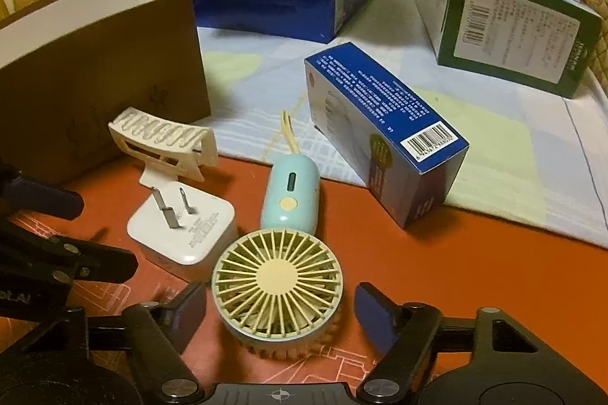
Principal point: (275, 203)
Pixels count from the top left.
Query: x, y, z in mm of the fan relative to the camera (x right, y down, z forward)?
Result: (-2, 32, 140)
